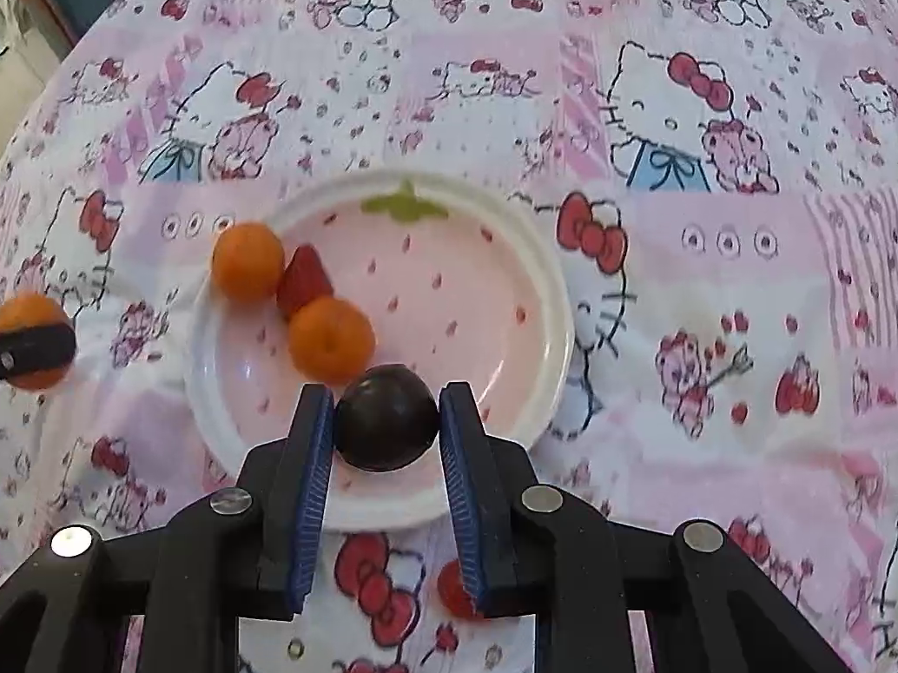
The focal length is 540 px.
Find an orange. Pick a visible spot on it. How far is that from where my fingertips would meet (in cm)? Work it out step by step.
Where the fingertips would meet: at (390, 411), depth ≈ 12.9 cm
Orange: at (332, 343), depth ≈ 25.3 cm
Forward = object depth - fingertip depth = 25.3 - 12.9 = 12.4 cm
Right of the fingertips ≈ -2.7 cm
Down from the fingertips ≈ 0.1 cm
Straight-line distance = √(forward² + right² + down²) = √(12.4² + (-2.7)² + 0.1²) = 12.7 cm
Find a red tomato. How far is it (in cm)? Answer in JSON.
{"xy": [458, 610], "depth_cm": 19.8}
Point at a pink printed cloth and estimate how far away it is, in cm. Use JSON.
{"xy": [809, 190], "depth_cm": 24.4}
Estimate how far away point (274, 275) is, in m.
0.28
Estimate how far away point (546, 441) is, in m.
0.23
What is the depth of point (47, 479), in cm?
25.9
